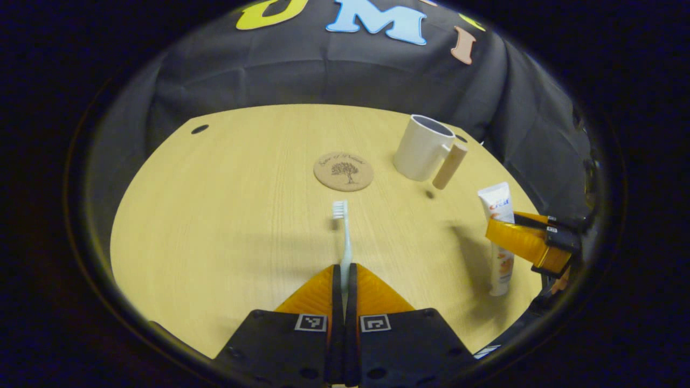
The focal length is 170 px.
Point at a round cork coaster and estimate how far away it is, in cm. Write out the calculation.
Position in the image: (343, 171)
Opposite edges: (314, 171), (373, 171)
Size in pixels = 373 - 314 = 59 px
Physical size: about 9.4 cm
Depth = focal length * physical size / size in pixels = 170 * 9.4 / 59 = 27.1 cm
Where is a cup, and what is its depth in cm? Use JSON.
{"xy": [427, 146], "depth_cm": 23.3}
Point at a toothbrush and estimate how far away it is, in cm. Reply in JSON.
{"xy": [341, 203], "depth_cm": 18.2}
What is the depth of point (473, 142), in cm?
57.5
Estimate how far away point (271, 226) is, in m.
0.185
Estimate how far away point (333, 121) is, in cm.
41.4
